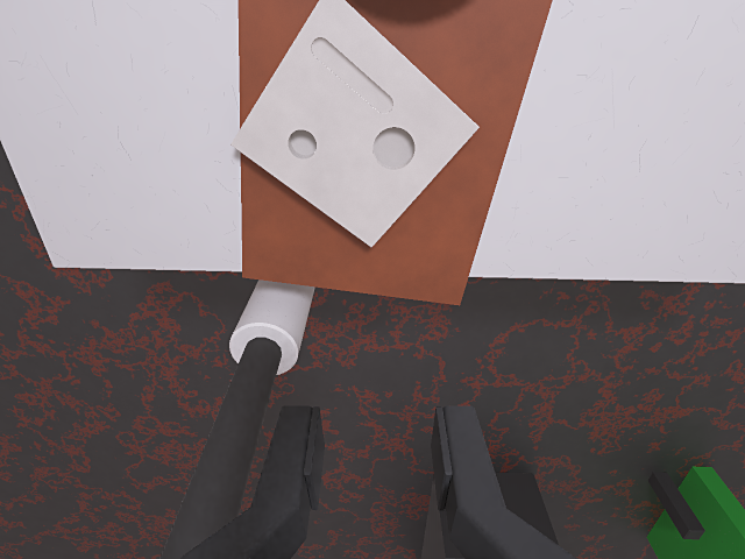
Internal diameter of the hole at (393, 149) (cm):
4
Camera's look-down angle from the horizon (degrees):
59
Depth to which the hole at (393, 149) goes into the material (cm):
1
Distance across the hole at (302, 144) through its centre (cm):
3
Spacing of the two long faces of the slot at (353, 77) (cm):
2
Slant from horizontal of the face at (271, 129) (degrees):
0
